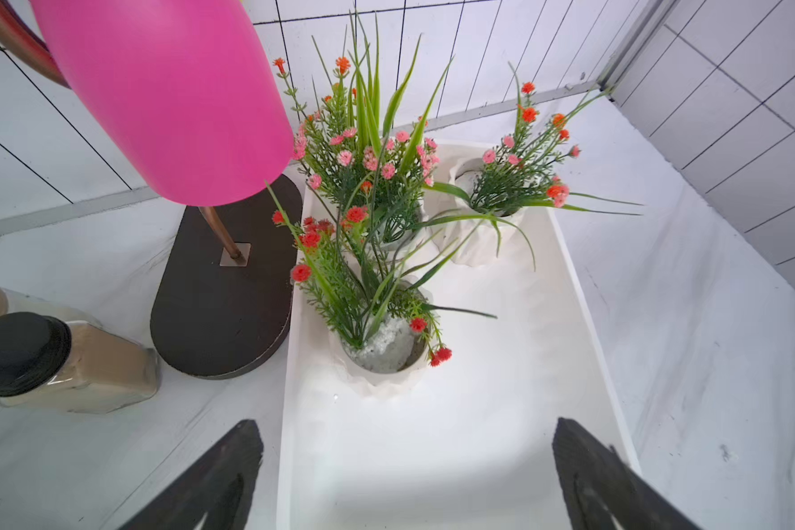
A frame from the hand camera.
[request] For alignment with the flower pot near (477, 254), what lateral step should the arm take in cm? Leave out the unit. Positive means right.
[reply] 8.6
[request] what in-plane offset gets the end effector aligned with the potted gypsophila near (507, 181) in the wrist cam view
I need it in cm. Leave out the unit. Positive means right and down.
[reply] [9.7, -2.6]
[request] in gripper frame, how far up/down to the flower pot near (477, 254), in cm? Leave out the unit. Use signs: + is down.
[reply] 5.4
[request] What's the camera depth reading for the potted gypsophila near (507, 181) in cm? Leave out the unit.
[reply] 26.9
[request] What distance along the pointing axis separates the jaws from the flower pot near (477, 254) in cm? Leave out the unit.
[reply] 23.3
